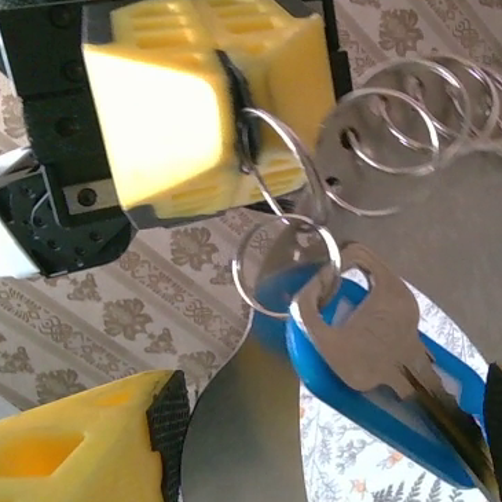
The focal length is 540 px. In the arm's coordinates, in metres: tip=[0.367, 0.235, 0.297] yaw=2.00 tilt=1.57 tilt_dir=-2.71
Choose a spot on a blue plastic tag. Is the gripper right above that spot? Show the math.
Blue plastic tag: pixel (395, 421)
Spot straight below the gripper: (371, 420)
Error right in the picture ≈ 0.004 m
Error up in the picture ≈ -0.001 m
Picture right, in the arm's axes = (cos(yaw), sin(yaw)) = (cos(2.00), sin(2.00)) = (-0.416, 0.909)
Picture up, in the arm's axes = (-sin(yaw), cos(yaw)) = (-0.909, -0.416)
Move = error right · picture right + error up · picture up = 0.004 · (-0.416, 0.909) + (-0.001) · (-0.909, -0.416) = (-0.001, 0.004) m
Goal = tip + move = (0.367, 0.235) + (-0.001, 0.004) = (0.366, 0.239) m
Distance to move = √((-0.001)² + 0.004²) = 0.004 m
Lined up (within 0.02 m)? 0.004 < 0.02, so yes
